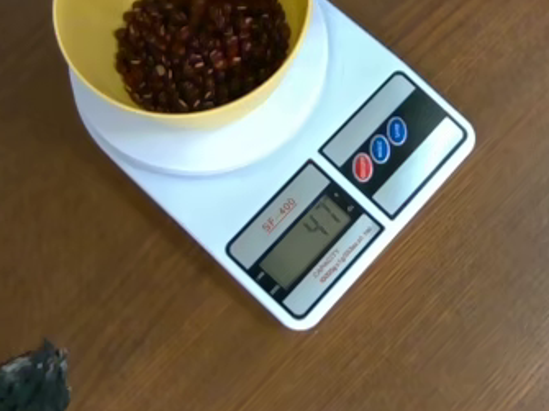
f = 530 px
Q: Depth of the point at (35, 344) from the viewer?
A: 30.3 cm
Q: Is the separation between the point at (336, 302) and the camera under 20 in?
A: yes
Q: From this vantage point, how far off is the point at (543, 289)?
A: 28.6 cm
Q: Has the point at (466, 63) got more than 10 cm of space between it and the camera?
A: yes
